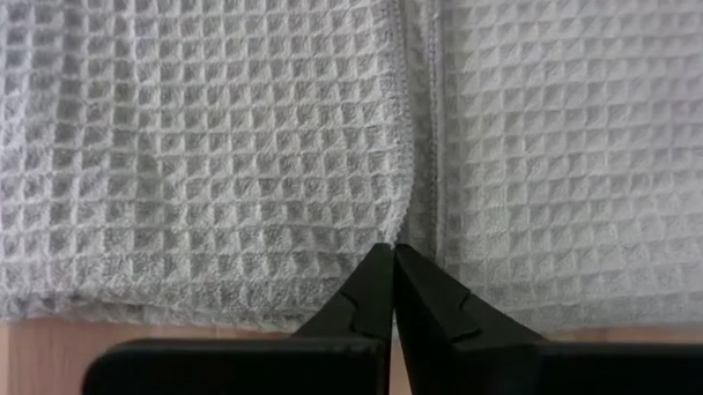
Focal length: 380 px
Q: From this vantage point, how far off is the point at <187, 314>? Say it as you would aloud.
A: five inches
Q: Find the distance between the point at <601, 53> and the point at <158, 274>. Say it as you would aloud.
A: six inches
Q: how far away is the point at <19, 52> from the point at <317, 32>
Say it as you would aloud.
A: four inches
